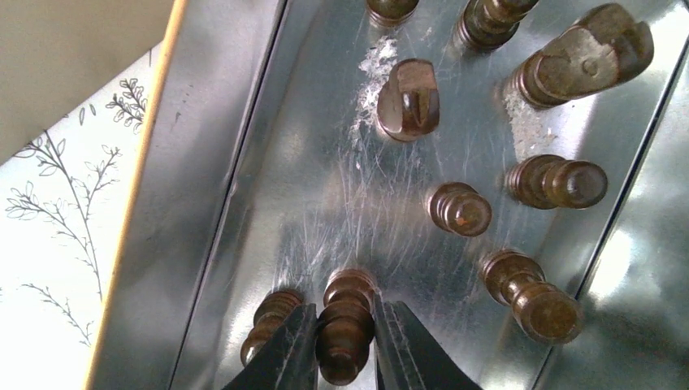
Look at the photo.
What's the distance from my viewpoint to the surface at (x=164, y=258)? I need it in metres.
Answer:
About 0.086m
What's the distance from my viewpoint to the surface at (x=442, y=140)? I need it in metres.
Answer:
About 0.107m
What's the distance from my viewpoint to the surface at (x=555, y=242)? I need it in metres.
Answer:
About 0.108m
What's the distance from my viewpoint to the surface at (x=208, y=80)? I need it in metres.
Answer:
About 0.079m
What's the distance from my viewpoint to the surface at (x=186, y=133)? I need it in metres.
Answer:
About 0.077m
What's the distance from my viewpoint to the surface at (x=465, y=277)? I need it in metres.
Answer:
About 0.111m
